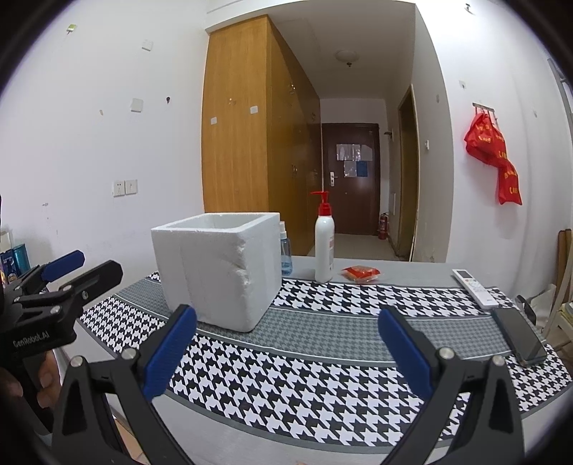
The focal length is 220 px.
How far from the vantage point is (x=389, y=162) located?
3.25 metres

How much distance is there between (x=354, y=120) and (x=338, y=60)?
4.944ft

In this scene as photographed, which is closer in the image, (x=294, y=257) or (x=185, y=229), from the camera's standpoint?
(x=185, y=229)

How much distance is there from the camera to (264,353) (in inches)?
10.71

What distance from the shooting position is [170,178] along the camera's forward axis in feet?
4.36

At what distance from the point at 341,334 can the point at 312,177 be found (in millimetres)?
2884

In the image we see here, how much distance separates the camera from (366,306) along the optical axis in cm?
37.7

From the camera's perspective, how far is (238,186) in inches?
62.65

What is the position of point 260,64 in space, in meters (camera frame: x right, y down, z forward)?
(-0.202, -1.370, 1.260)

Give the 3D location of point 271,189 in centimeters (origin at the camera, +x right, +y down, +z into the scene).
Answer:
(-11.5, -39.6, 158.3)

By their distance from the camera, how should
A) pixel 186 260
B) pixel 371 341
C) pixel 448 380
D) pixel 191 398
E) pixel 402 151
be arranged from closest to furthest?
1. pixel 448 380
2. pixel 191 398
3. pixel 371 341
4. pixel 186 260
5. pixel 402 151

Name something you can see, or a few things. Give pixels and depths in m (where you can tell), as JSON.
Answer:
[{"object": "white remote", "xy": [474, 288]}, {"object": "white pump bottle", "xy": [324, 246], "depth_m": 0.456}, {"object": "small blue spray bottle", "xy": [284, 254]}, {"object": "small red packet", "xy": [360, 273], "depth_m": 0.469}, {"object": "dark phone", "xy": [519, 336]}]

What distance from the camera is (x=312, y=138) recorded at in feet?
9.50

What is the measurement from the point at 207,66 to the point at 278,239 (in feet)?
6.37

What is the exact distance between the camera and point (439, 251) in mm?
1281

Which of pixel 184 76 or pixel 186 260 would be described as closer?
pixel 186 260

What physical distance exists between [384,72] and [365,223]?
2594 millimetres

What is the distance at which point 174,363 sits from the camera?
77mm
